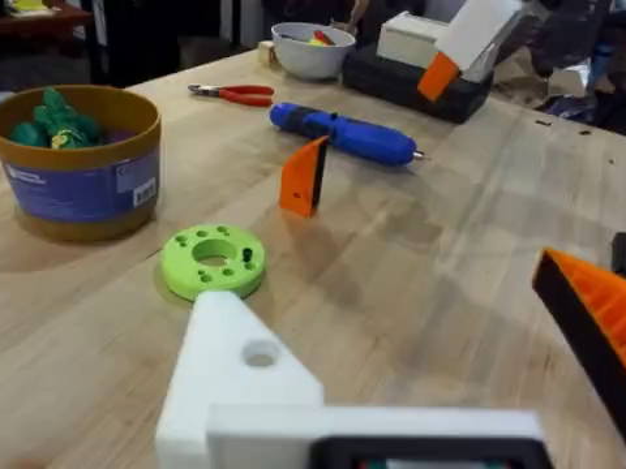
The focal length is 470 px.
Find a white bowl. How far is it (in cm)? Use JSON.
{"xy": [312, 50], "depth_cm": 80.3}
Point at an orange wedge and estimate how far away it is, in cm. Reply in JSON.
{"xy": [617, 332], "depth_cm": 16.2}
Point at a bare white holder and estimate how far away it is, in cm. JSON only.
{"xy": [232, 378], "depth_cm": 12.5}
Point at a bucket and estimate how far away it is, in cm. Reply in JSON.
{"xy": [77, 158], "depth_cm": 36.5}
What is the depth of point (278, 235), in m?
0.473
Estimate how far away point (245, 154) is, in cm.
60.4
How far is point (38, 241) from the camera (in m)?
0.421
